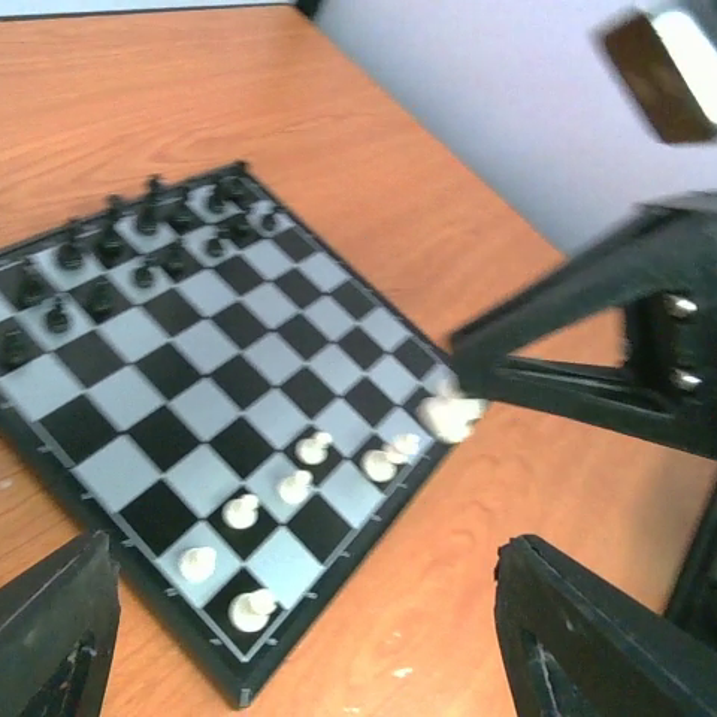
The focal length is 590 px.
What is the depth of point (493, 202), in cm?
64.5
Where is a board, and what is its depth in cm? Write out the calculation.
Location: (171, 404)
Edges: (73, 220), (363, 558)
Span in pixels = sqrt((363 - 73)^2 + (558 - 220)^2) = 445 px
Real span ≈ 28.0 cm
Distance from the camera = focal length * real span / span in pixels = 590 * 28.0 / 445 = 37.1 cm
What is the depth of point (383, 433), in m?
0.383
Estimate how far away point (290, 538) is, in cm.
31.8
